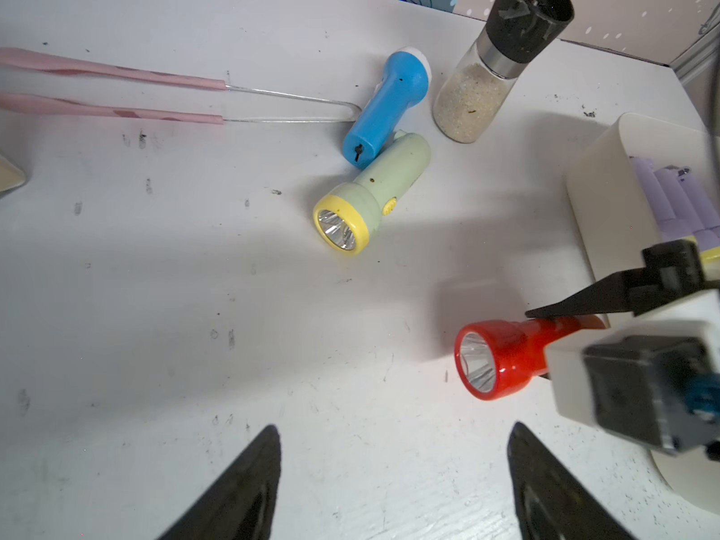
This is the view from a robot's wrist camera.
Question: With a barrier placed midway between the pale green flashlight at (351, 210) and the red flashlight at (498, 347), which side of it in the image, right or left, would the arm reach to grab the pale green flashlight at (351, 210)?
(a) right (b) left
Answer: b

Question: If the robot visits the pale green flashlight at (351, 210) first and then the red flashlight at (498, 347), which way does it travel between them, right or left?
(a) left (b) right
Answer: b

